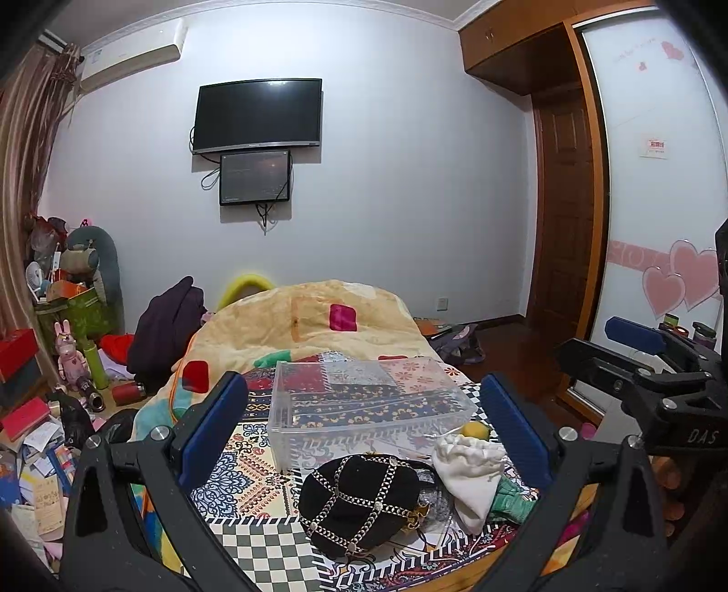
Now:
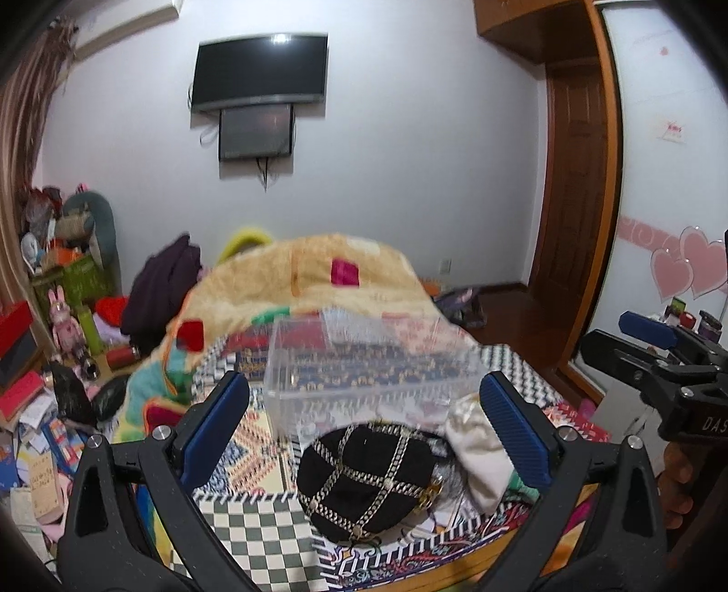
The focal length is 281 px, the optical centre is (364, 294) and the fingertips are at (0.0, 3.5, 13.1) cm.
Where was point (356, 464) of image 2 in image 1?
[350, 489]
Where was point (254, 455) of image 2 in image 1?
[259, 485]
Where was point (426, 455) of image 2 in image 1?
[413, 481]
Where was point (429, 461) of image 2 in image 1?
[415, 486]
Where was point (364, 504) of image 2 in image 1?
[357, 523]
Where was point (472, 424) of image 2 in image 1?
[454, 453]
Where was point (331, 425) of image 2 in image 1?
[330, 458]
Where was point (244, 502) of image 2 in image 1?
[250, 525]
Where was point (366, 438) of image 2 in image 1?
[359, 467]
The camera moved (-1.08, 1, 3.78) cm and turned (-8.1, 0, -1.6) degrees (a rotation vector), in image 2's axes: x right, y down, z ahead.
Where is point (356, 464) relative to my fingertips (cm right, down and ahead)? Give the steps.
In image 1: (350, 489)
Lens distortion: too large to triangulate
Depth ≈ 19.2 cm
Right of the camera ≈ -0.6 cm
Down from the camera ≈ 13.4 cm
From the fingertips = (right, down, depth) - fingertips = (-0.6, 13.4, 19.2) - (0.0, 3.5, 13.1) = (-0.6, 9.9, 6.1) cm
Between the fingers? no
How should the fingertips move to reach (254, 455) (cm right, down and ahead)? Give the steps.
In image 1: (259, 485)
Lens distortion: too large to triangulate
Depth ≈ 24.6 cm
Right of the camera ≈ -11.8 cm
Down from the camera ≈ 17.2 cm
From the fingertips = (right, down, depth) - fingertips = (-11.8, 17.2, 24.6) - (0.0, 3.5, 13.1) = (-11.8, 13.7, 11.5) cm
Between the fingers? no
